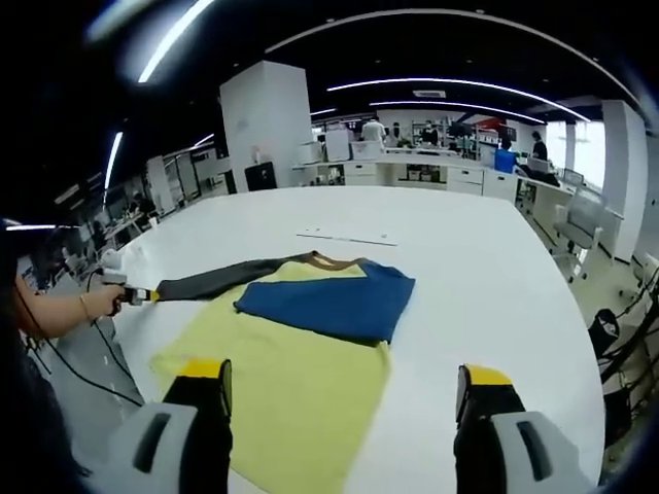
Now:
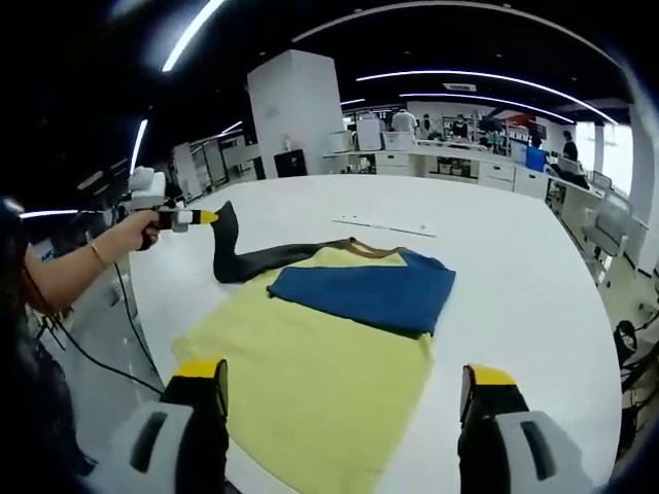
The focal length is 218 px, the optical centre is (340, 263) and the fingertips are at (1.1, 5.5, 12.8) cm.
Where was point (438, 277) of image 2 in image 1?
[396, 285]
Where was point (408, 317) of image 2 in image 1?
[366, 326]
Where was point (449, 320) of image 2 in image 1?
[408, 327]
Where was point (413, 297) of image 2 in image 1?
[372, 307]
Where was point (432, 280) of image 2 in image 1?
[391, 289]
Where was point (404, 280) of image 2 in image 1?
[363, 290]
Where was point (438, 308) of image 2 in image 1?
[396, 316]
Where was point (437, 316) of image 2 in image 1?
[395, 324]
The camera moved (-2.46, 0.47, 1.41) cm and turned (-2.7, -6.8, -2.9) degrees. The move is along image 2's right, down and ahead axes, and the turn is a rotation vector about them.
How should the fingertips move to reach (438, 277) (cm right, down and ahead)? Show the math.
Match in image 1: (396, 285)
Lens distortion: too large to triangulate
Estimated depth ≈ 33.8 cm
Right of the camera ≈ 16.4 cm
Down from the camera ≈ 2.3 cm
From the fingertips = (right, down, depth) - fingertips = (16.4, 2.3, 33.8) - (1.1, 5.5, 12.8) = (15.3, -3.2, 21.0) cm
Between the fingers? no
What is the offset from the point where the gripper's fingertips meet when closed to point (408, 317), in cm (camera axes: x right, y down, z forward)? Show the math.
Match in image 1: (366, 326)
Lens distortion: too large to triangulate
Estimated depth ≈ 28.1 cm
Right of the camera ≈ 9.3 cm
Down from the camera ≈ 7.3 cm
From the fingertips = (right, down, depth) - fingertips = (9.3, 7.3, 28.1) - (1.1, 5.5, 12.8) = (8.2, 1.8, 15.3) cm
Between the fingers? no
